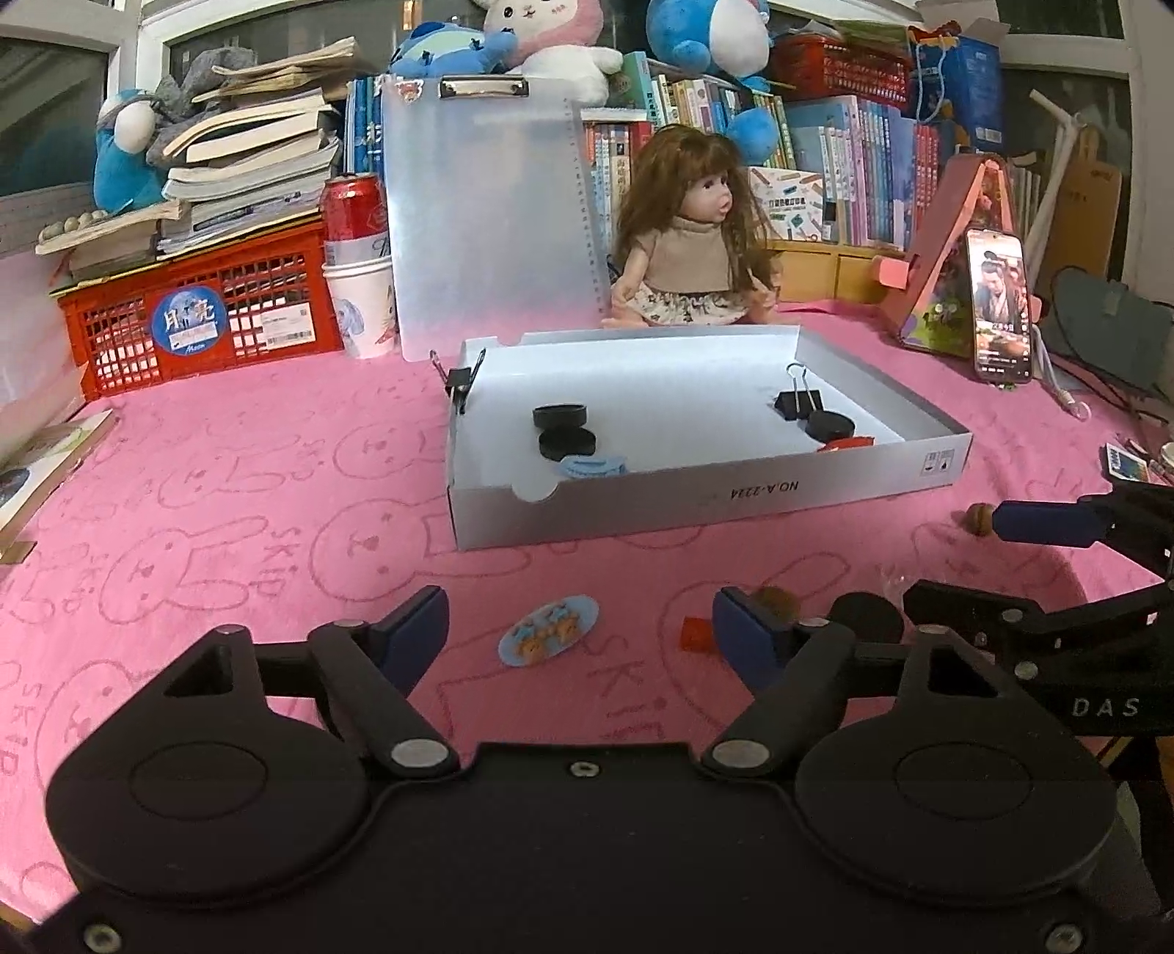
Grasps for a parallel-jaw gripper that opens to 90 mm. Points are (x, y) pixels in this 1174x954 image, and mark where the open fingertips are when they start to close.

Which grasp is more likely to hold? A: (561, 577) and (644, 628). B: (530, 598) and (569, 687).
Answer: B

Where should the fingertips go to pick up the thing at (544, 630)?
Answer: [[531, 609], [575, 671]]

